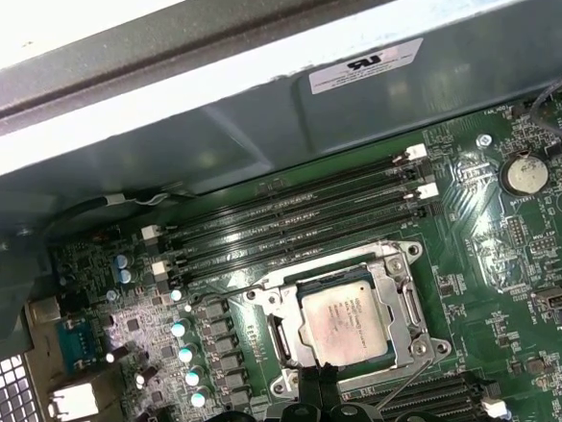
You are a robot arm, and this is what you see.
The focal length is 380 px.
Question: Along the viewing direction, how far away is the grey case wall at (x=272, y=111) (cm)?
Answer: About 11.8 centimeters from the camera.

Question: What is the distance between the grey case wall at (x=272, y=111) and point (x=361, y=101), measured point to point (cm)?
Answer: 3.5 centimeters or so.

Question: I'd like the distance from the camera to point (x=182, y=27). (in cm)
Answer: Roughly 6.8 centimeters from the viewpoint.

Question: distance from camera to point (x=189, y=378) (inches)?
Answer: It's about 8.4 inches away.

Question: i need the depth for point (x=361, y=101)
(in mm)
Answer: I'd estimate 134 millimeters.

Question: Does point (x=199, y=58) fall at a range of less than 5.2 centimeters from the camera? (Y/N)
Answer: N

